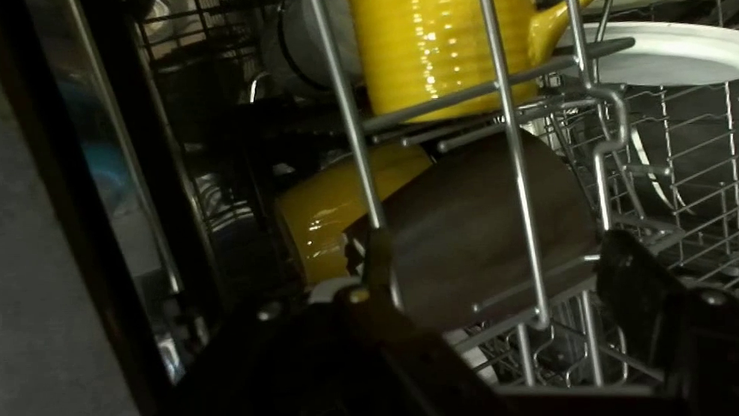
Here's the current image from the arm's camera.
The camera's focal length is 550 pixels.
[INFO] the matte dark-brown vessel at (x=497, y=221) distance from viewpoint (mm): 249
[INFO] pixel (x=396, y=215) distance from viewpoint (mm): 261
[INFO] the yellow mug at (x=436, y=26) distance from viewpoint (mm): 216
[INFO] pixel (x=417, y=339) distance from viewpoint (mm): 98
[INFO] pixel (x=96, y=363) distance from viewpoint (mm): 129
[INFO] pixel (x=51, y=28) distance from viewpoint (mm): 164
